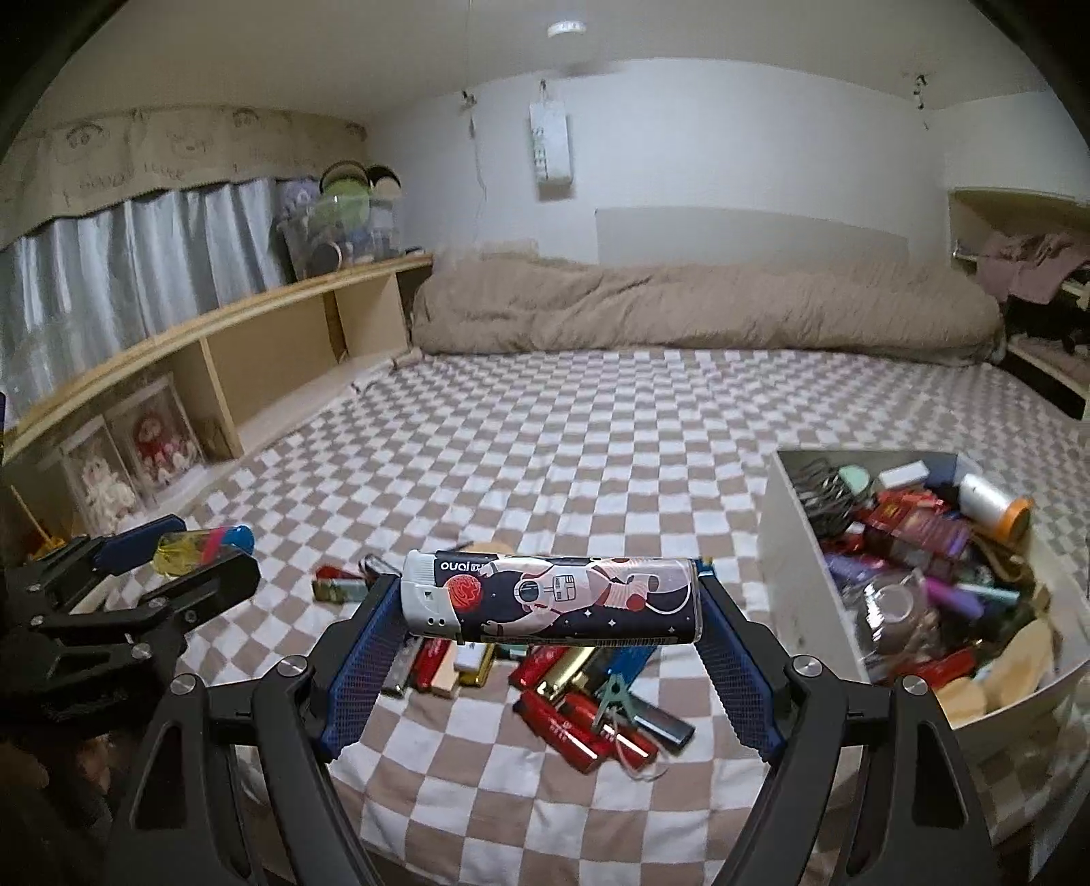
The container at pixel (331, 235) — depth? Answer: 883 millimeters
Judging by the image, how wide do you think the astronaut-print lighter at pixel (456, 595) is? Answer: 23 millimeters
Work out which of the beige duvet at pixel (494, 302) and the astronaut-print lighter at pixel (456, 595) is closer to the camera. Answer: the astronaut-print lighter
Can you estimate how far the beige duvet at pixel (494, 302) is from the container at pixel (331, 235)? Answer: 509 millimeters
